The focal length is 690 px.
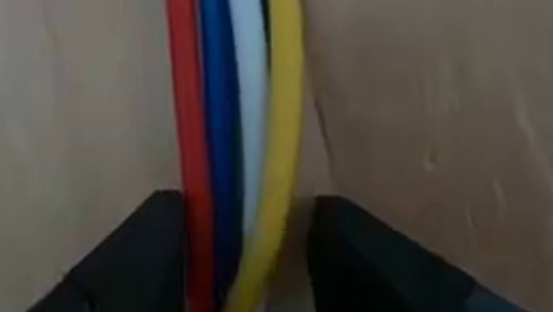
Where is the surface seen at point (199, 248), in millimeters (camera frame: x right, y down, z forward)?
(-11, 13, 100)

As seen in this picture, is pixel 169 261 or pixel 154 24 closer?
pixel 169 261

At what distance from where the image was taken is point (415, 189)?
0.102 m

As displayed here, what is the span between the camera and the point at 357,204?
10.3cm

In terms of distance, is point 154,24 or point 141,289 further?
point 154,24

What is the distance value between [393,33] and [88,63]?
0.046m

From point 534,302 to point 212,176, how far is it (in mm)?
48

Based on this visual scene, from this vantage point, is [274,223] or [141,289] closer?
[141,289]

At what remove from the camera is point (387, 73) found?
100 mm

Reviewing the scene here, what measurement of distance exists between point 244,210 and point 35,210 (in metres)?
0.036

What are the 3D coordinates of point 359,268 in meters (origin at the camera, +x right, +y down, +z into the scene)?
(0.009, 0.013, 0.082)

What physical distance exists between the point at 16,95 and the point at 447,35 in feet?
0.218

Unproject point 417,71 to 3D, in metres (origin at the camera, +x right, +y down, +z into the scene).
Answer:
(0.019, -0.012, 0.100)

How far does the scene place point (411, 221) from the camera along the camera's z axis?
0.103 m

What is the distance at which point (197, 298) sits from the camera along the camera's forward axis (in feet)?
0.333

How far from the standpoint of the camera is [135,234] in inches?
3.44

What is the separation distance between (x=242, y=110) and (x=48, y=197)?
0.122ft

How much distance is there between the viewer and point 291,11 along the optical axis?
0.315 ft

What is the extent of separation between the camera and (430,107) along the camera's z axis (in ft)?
0.329

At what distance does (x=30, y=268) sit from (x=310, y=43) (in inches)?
2.30

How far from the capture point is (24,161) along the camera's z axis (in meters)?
0.109
